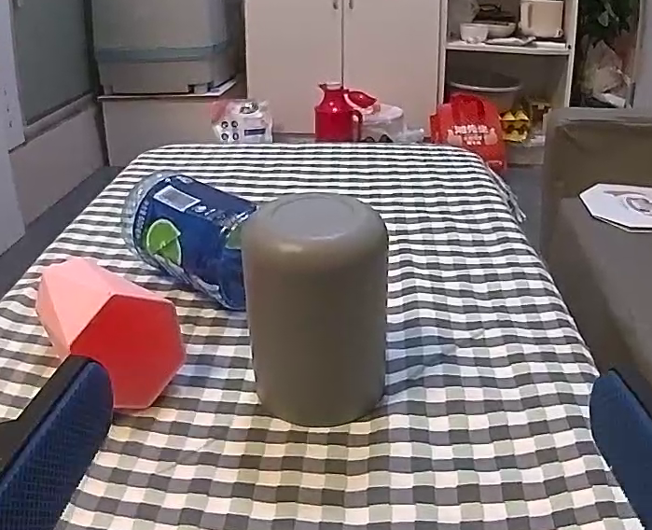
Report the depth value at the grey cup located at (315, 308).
Estimated at 10.0 in.
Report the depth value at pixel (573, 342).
Estimated at 13.0 in.
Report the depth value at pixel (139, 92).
Estimated at 78.6 in.
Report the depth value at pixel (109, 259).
Estimated at 17.2 in.
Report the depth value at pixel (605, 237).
Estimated at 35.2 in.
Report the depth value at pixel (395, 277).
Estimated at 16.0 in.
